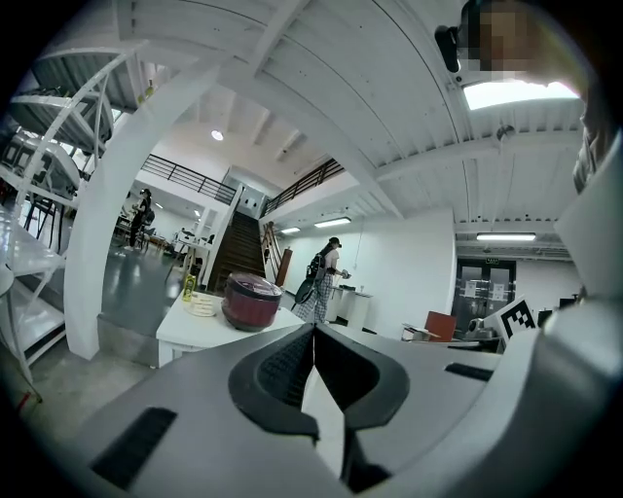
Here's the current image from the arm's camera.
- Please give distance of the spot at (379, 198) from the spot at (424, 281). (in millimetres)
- Approx. 1764 mm
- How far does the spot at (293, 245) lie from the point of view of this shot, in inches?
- Approx. 231.0 in
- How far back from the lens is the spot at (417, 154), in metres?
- Approx. 1.464 m
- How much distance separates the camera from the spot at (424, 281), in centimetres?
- Approx. 211.4 cm
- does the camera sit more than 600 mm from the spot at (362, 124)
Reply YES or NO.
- YES
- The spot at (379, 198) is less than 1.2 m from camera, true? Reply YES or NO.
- NO
